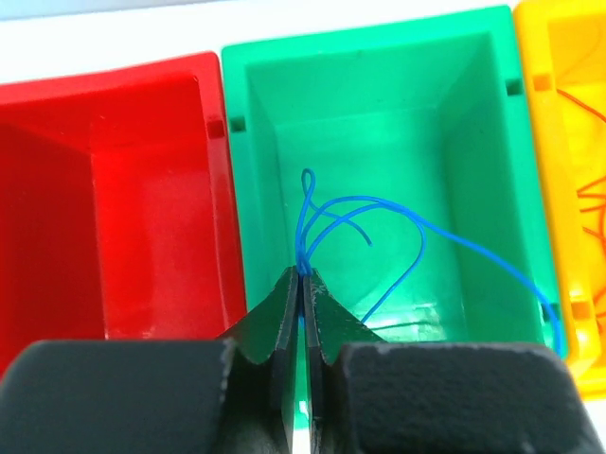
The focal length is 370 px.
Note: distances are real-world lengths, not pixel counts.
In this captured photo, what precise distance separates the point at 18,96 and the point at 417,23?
174 millimetres

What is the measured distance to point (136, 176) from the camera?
0.765 ft

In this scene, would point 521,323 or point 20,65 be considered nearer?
point 521,323

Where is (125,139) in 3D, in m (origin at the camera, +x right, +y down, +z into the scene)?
(-0.106, -0.055, 0.217)

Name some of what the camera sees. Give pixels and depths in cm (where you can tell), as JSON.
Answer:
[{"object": "red bin", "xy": [142, 188], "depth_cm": 23.2}, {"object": "thin blue cable", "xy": [367, 209]}]

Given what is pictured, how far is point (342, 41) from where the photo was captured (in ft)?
0.497

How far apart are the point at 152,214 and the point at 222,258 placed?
0.343ft

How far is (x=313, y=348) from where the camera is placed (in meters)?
0.073

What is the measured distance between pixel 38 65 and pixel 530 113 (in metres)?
0.298

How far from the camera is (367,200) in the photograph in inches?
8.68

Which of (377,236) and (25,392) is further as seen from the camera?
(377,236)

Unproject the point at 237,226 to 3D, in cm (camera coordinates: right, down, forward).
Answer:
(-2.8, -0.3, 15.0)

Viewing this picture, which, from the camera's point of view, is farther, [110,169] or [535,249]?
[110,169]

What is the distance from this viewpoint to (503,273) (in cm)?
15.9

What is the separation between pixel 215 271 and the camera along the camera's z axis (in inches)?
8.82

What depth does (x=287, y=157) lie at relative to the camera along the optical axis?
0.733ft

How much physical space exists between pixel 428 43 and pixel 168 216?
0.171 m

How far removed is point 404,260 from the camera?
0.217 metres
